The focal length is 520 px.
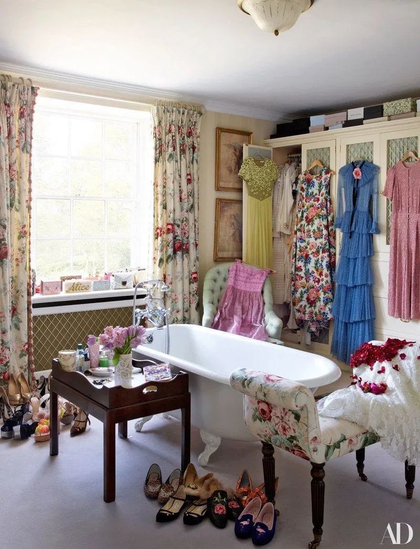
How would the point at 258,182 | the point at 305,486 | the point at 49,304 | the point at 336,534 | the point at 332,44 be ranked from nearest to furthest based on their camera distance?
the point at 336,534 < the point at 305,486 < the point at 332,44 < the point at 49,304 < the point at 258,182

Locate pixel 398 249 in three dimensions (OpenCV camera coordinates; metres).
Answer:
(1.60, -0.21, 4.40)

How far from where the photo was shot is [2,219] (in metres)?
3.86

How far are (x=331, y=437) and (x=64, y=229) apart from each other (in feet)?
10.2

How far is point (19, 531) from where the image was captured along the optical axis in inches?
92.0

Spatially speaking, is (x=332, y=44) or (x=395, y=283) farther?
(x=395, y=283)

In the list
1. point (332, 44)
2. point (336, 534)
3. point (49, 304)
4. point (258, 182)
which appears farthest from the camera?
point (258, 182)

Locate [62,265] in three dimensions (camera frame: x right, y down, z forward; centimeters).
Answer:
(-130, -8, 456)

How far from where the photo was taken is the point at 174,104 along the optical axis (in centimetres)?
471

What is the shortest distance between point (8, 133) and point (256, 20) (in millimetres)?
2123

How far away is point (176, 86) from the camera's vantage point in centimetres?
445

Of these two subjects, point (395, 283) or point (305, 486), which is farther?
point (395, 283)

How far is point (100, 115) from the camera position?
465cm

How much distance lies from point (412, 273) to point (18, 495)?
3331mm

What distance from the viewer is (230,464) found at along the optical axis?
3.04 m

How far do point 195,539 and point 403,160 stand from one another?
3.44 m

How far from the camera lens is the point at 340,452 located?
2326 millimetres

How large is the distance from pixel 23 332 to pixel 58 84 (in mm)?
1987

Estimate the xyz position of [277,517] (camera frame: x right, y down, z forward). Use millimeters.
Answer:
(322, 1162, 2477)

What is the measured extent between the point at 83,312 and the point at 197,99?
2.24 meters

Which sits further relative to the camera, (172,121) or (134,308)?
(172,121)

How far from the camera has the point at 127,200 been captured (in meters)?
4.86

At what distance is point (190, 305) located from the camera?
491cm
